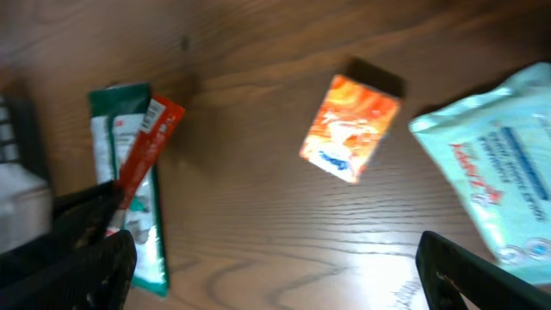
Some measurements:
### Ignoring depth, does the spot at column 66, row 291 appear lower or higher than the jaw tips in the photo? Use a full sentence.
The spot at column 66, row 291 is lower in the photo.

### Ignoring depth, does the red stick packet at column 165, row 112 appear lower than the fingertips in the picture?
No.

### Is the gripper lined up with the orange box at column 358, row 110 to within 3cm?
no

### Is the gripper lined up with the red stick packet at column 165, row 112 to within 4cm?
no

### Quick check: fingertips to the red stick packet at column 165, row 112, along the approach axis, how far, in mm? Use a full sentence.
Counting only the direction the gripper points, the red stick packet at column 165, row 112 is ahead of the jaw tips by 196mm.

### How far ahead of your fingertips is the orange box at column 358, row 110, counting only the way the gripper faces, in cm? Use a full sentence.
Only counting the approach direction, the orange box at column 358, row 110 is forward of the fingertip plane by 13.1cm.

